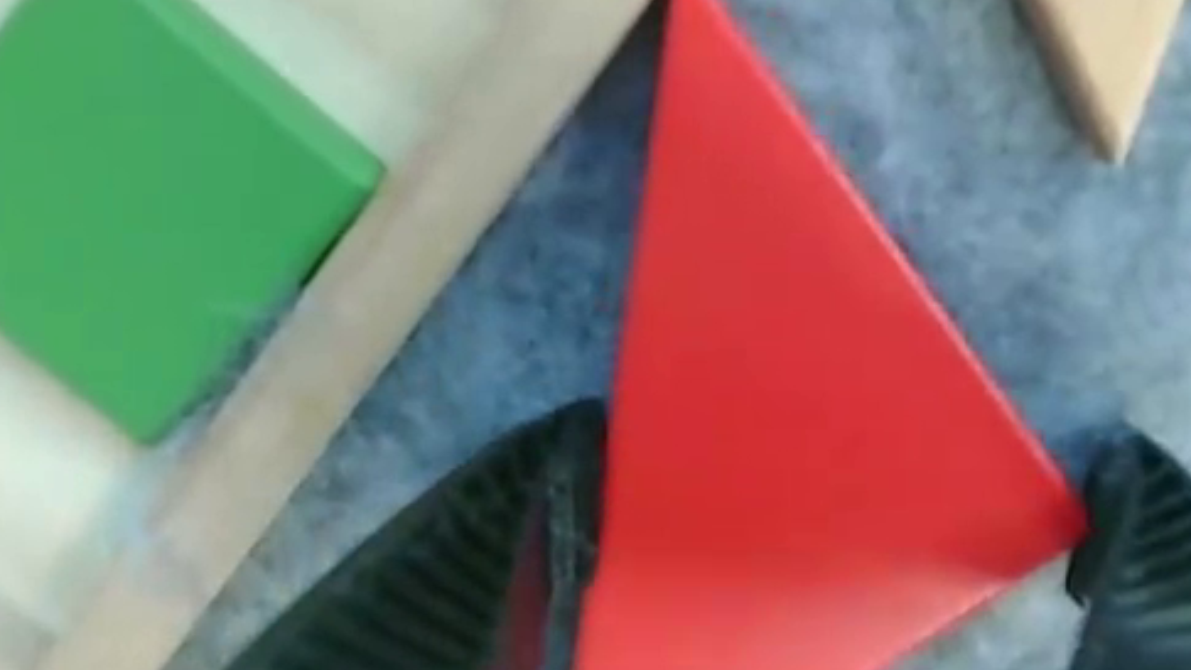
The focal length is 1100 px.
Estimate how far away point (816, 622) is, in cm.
10.9
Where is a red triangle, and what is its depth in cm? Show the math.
Position in the image: (828, 489)
Opposite edges: (617, 392), (1042, 453)
Size in the image = sqrt((1042 - 617)^2 + (453 - 392)^2) = 429 px
Actual size: about 4.1 cm
Distance = focal length * actual size / size in the image = 1100 * 4.1 / 429 = 10.5 cm
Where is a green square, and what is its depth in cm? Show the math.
Position in the image: (124, 190)
Opposite edges: (3, 333), (239, 45)
Size in the image = sqrt((239 - 3)^2 + (333 - 45)^2) = 372 px
Actual size: about 3.6 cm
Distance = focal length * actual size / size in the image = 1100 * 3.6 / 372 = 10.6 cm
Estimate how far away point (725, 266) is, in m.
0.10
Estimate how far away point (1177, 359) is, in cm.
11.4
